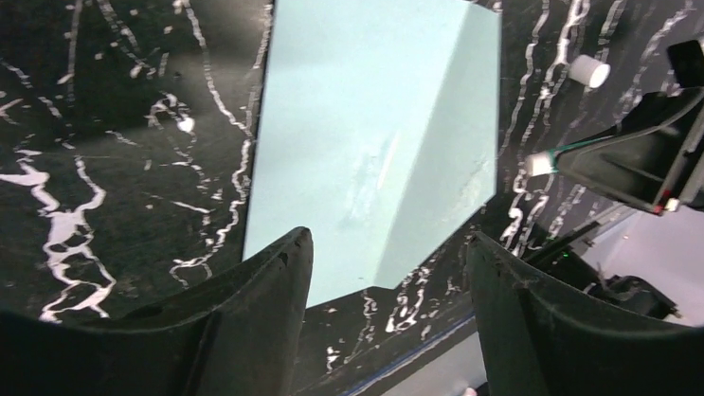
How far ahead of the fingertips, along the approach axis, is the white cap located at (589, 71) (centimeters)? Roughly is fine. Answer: 19 centimeters
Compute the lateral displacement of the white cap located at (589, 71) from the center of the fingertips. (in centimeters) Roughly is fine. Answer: 15 centimeters right
